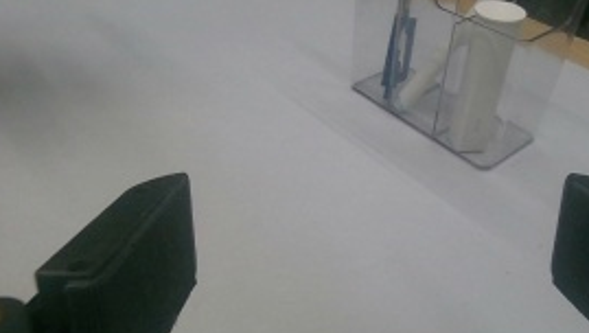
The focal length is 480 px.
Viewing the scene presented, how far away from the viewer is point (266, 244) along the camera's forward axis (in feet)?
0.804

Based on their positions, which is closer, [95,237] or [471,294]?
[95,237]

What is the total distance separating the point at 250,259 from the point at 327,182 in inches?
2.75

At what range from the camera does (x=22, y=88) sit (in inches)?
14.25

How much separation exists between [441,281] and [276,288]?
0.079m

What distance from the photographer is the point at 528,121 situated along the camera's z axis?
0.932 ft

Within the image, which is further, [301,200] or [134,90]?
[134,90]

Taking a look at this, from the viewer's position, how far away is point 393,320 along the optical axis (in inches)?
8.25

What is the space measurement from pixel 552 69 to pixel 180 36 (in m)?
0.304

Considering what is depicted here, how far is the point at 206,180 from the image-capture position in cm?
28.3

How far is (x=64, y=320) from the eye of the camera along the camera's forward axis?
0.063 m

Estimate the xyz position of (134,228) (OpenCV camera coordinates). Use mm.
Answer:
(-24, 10, 74)

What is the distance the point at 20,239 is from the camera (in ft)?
0.819

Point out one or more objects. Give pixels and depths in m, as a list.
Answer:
- holder [469, 40]: 0.254 m

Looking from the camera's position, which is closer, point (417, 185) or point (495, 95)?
point (495, 95)

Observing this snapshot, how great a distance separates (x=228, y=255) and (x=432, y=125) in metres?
0.155

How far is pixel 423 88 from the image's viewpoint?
0.977 feet

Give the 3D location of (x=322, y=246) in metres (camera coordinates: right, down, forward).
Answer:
(0.015, 0.041, 0.244)
